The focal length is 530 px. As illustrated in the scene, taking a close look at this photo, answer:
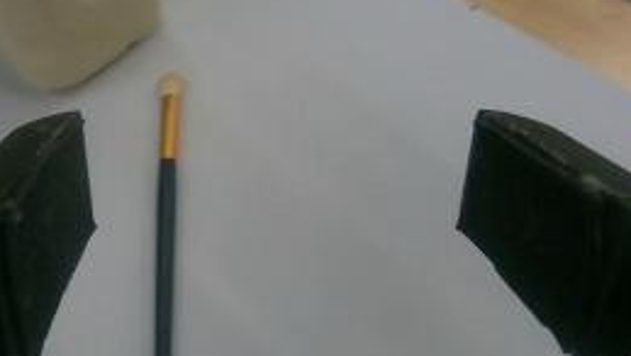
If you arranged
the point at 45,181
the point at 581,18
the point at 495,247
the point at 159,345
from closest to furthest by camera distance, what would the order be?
the point at 45,181, the point at 495,247, the point at 159,345, the point at 581,18

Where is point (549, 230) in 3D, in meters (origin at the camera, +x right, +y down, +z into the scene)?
(0.036, 0.008, 0.090)

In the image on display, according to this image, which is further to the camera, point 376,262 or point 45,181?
point 376,262

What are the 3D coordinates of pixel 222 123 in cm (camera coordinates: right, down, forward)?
(-4.4, -2.6, 24.4)

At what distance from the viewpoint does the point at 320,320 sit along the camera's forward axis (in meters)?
0.206

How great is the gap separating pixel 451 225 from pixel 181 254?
0.376ft

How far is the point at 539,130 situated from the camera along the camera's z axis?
9.7 cm

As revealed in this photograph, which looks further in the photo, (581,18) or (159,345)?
(581,18)

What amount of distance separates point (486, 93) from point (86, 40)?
0.638 feet

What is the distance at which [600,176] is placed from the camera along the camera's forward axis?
0.276 ft

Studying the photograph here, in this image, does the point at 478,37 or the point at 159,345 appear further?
the point at 478,37

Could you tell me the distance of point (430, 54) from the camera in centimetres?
28.6

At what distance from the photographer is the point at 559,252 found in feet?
0.290

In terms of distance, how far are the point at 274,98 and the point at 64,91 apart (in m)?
0.101

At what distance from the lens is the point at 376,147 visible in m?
0.251

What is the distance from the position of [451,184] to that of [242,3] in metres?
0.146

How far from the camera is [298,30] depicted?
0.924 feet

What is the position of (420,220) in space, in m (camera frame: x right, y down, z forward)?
(0.043, 0.018, 0.235)

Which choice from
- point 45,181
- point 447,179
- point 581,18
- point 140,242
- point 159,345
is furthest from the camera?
point 581,18

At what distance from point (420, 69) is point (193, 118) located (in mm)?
119

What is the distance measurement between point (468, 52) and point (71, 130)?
0.243 meters

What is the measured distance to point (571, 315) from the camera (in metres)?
0.087

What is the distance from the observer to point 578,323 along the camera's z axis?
86mm
